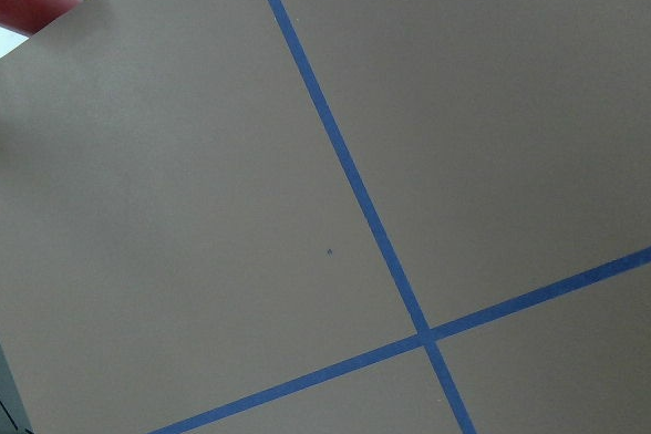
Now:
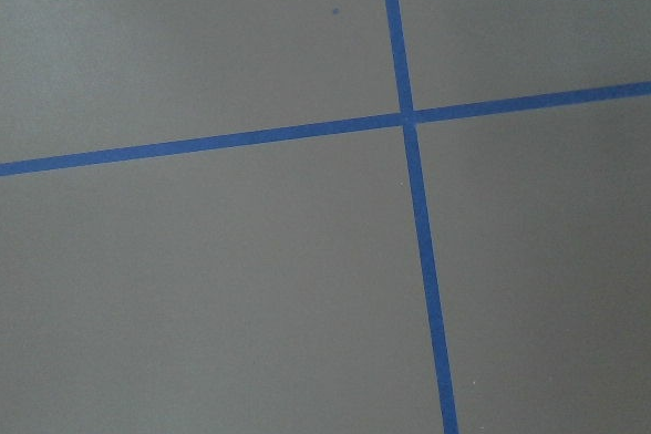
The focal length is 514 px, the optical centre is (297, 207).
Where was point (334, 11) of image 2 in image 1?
[330, 253]
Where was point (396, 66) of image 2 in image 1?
[401, 291]
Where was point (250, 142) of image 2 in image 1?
[295, 389]
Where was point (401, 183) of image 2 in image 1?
[439, 399]
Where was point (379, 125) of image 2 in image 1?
[402, 350]
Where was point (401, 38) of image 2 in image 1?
[397, 263]
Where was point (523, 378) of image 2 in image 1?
out of view
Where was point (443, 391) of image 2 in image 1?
out of view
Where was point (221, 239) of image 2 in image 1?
out of view
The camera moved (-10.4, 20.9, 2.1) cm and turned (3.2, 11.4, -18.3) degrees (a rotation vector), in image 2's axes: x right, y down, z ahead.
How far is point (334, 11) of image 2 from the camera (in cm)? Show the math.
Same point in image 1: (330, 253)
Lens distortion: small
Corrected for the turn = (330, 253) rotated by (-3.2, -11.4, 18.3) degrees = (208, 274)
Parallax in y = 274 - 11 = 263 px
Pixels from centre = 274 - 207 = 67 px
Depth = (focal length * move down - pixels from centre * move ahead) / parallax = (514 * 20.9 - 67 * 2.1) / 263 = (10742.6 - 140.7) / 263 = 10601.9 / 263 = 40.3 cm
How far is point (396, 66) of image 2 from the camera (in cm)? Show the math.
Same point in image 1: (401, 291)
Lens distortion: small
Corrected for the turn = (401, 291) rotated by (-3.2, -11.4, 18.3) degrees = (264, 331)
Parallax in y = 331 - 66 = 265 px
Pixels from centre = 331 - 207 = 124 px
Depth = (focal length * move down - pixels from centre * move ahead) / parallax = (514 * 20.9 - 124 * 2.1) / 265 = (10742.6 - 260.4) / 265 = 10482.2 / 265 = 39.6 cm
